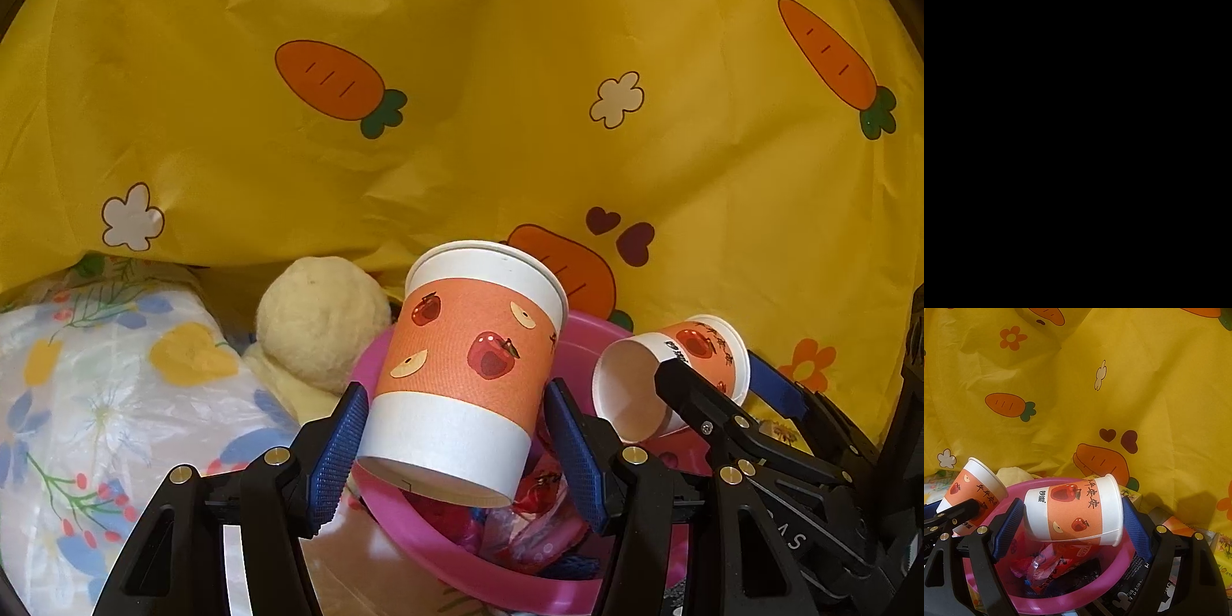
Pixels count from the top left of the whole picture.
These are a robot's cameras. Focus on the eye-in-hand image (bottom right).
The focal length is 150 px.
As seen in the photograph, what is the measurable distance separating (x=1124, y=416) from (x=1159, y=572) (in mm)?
266

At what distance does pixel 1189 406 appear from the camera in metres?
0.167

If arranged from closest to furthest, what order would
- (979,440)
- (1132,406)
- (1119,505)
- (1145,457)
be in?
(1119,505) < (1132,406) < (1145,457) < (979,440)

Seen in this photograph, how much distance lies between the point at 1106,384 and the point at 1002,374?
0.318m

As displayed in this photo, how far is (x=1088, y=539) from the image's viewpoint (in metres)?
0.108

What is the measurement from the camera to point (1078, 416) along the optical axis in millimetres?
370

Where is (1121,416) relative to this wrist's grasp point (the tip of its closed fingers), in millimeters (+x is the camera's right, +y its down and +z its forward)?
(91, -126, 140)

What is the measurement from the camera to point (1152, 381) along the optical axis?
0.644 ft

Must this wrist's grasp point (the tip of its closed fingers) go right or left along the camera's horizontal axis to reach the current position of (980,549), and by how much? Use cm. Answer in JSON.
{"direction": "left", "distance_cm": 4.4}

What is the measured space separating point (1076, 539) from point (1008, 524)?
5.7cm

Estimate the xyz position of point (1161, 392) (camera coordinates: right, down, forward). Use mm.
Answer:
(142, -115, 197)

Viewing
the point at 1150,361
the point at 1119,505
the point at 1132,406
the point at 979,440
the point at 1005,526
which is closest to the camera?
the point at 1005,526

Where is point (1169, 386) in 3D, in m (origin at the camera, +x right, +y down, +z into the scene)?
(0.151, -0.123, 0.181)

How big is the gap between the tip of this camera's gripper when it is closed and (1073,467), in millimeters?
303

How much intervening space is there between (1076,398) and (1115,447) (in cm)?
16.5

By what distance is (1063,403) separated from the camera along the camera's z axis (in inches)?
16.53

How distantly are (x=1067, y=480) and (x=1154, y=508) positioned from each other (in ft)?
0.626

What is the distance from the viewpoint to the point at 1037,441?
0.482 meters

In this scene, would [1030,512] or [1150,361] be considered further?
[1150,361]

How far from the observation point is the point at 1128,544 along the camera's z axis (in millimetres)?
123

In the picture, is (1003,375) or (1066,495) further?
(1003,375)

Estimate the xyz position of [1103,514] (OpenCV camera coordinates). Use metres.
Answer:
(0.019, 0.039, 0.104)

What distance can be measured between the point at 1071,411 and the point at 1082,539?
35.5cm

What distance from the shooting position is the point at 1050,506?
0.365ft

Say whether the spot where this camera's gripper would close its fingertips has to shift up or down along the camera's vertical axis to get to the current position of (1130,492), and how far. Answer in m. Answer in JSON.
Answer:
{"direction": "down", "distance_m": 0.029}

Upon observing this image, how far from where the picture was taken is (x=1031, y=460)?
0.501 meters

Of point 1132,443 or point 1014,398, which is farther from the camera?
point 1014,398
